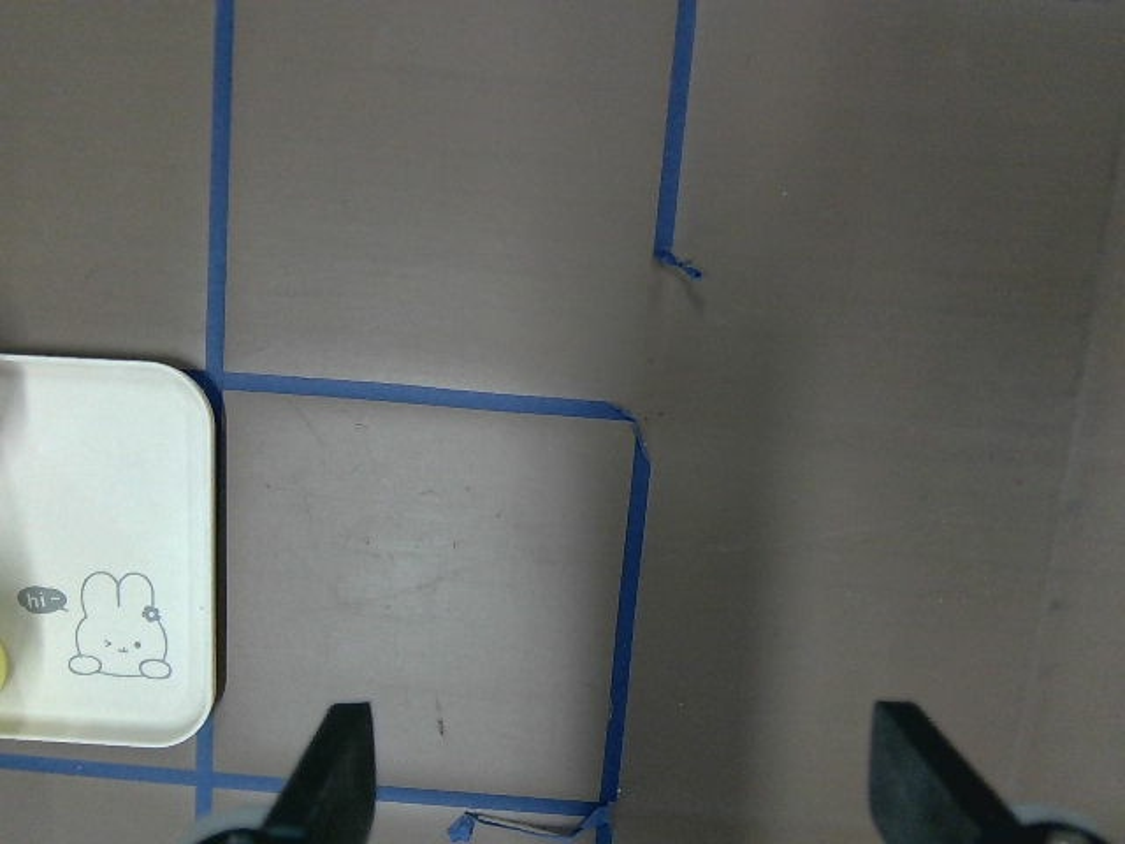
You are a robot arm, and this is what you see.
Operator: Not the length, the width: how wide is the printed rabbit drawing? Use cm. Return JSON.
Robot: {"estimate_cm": 4.8}
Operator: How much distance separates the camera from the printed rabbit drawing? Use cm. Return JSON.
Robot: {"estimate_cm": 47.3}
